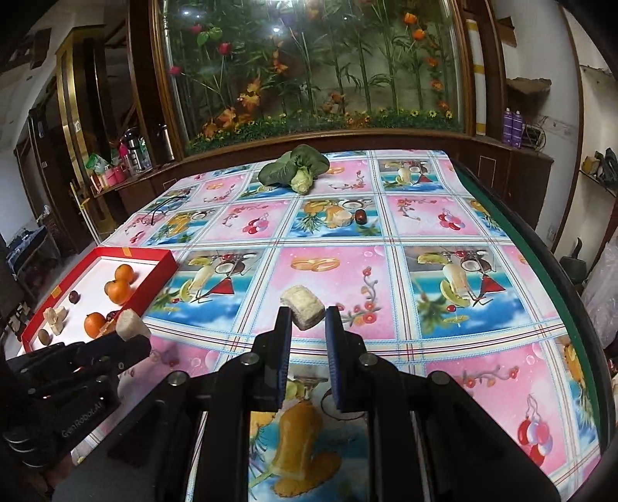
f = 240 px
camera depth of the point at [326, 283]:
23.0 cm
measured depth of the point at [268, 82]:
101.3 cm
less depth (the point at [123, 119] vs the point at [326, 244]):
the point at [326, 244]
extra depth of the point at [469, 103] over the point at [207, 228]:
46.4 cm
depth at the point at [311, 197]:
40.4 cm
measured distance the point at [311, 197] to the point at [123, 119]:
213.3 cm
